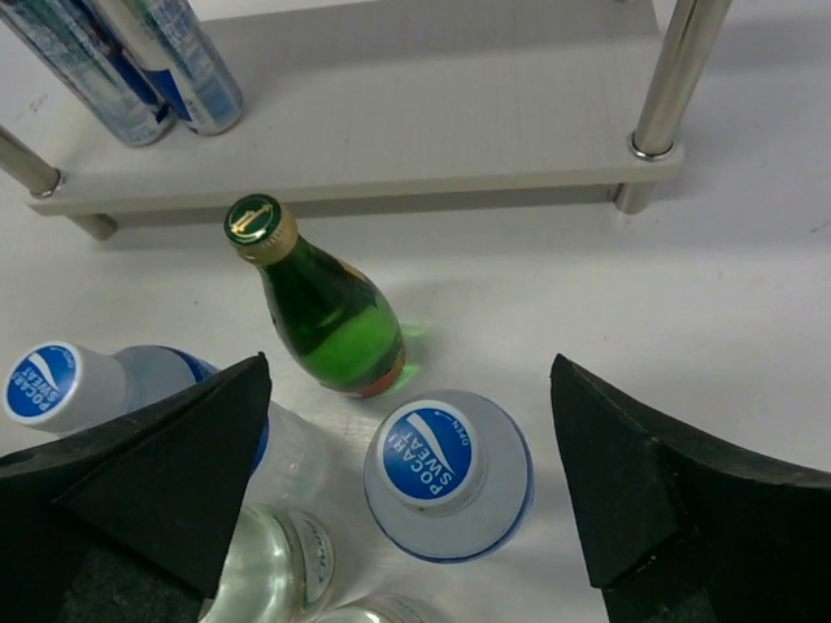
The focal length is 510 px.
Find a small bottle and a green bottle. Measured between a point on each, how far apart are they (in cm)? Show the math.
Small bottle: pixel (448, 467), depth ≈ 13.9 cm
Green bottle: pixel (333, 318), depth ≈ 26.0 cm
Difference in the image plane ≈ 6.6 cm
Depth difference = 26.0 − 13.9 = 12.1 cm
Distance = √(difference in the image plane² + depth difference²) = √(6.6² + 12.1²) = 13.8 cm
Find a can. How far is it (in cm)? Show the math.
Pixel: (160, 31)
Edge pixels: (145, 75), (202, 33)
Size in pixels = √((202 − 145)² + (75 − 33)²) = 71 px
Actual size ≈ 4.9 cm
Distance from the camera = focal length × actual size ÷ size in pixels = 510 × 4.9 ÷ 71 = 35.2 cm
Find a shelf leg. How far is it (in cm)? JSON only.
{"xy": [696, 20], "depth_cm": 25.0}
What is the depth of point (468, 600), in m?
0.305
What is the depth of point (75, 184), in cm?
40.0
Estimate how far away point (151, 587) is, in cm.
8.9
